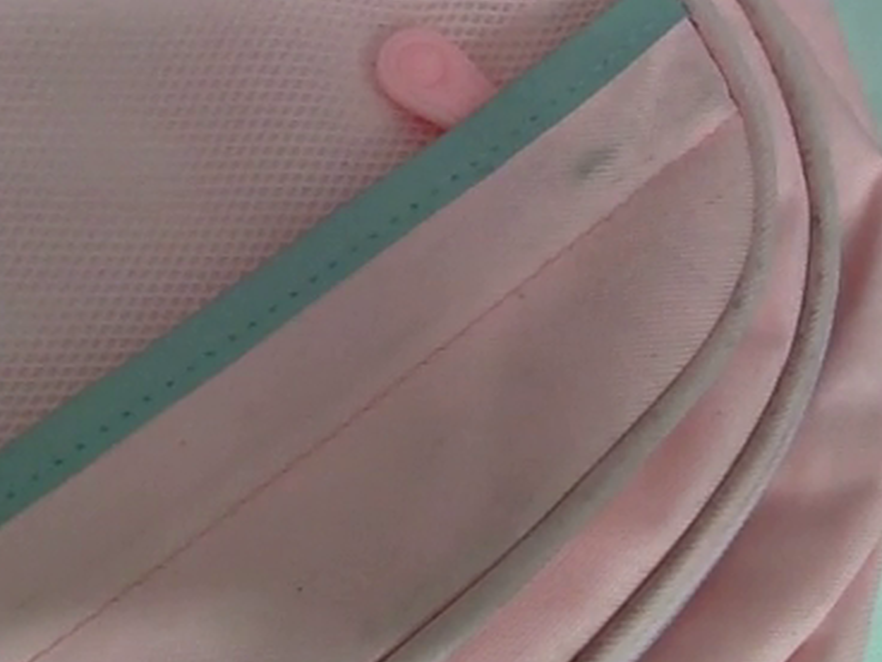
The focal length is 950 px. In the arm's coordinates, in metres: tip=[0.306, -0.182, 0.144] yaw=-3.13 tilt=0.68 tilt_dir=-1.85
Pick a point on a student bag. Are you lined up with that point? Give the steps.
Student bag: pixel (140, 166)
Spot straight below the gripper: (366, 555)
Offset right in the picture ≈ -0.036 m
Offset up in the picture ≈ 0.060 m
Picture right, in the arm's axes = (cos(yaw), sin(yaw)) = (cos(-3.13), sin(-3.13)) = (-1.000, -0.012)
Picture up, in the arm's axes = (-sin(yaw), cos(yaw)) = (0.012, -1.000)
Move = offset right * picture right + offset up * picture up = -0.036 * (-1.000, -0.012) + 0.060 * (0.012, -1.000) = (0.037, -0.060) m
Target = tip + move = (0.306, -0.182) + (0.037, -0.060) = (0.343, -0.242) m
Distance to move = sqrt(0.037^2 + (-0.060)^2) = 0.070 m
Lined up (within 0.02 m)? 0.070 >= 0.02, so no
